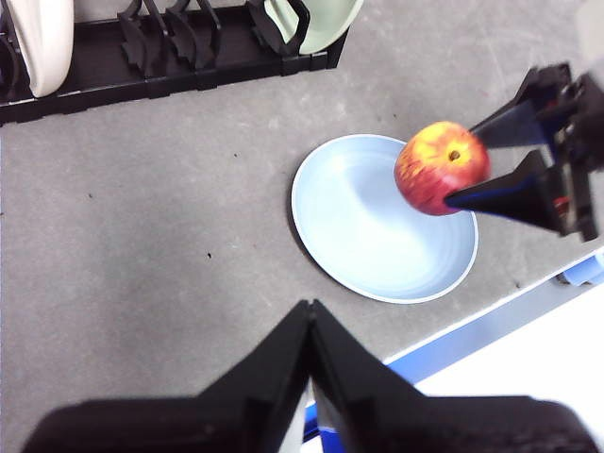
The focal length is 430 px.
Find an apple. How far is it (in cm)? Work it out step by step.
Position in the image: (444, 160)
Opposite edges: (409, 202), (471, 134)
Size in the image = √((471 − 409)² + (202 − 134)²) = 92 px
Actual size ≈ 7.3 cm
Distance from the camera = focal length × actual size / size in the image = 430 × 7.3 / 92 = 34.1 cm
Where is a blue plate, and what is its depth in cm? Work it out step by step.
Position in the image: (394, 254)
Opposite edges: (311, 153), (447, 291)
Size in the image = √((447 − 311)² + (291 − 153)²) = 194 px
Actual size ≈ 19.3 cm
Distance from the camera = focal length × actual size / size in the image = 430 × 19.3 / 194 = 42.8 cm
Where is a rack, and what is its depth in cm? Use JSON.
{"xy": [135, 56], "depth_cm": 46.9}
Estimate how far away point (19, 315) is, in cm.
33.5
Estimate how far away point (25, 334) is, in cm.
33.0
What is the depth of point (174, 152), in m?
0.44
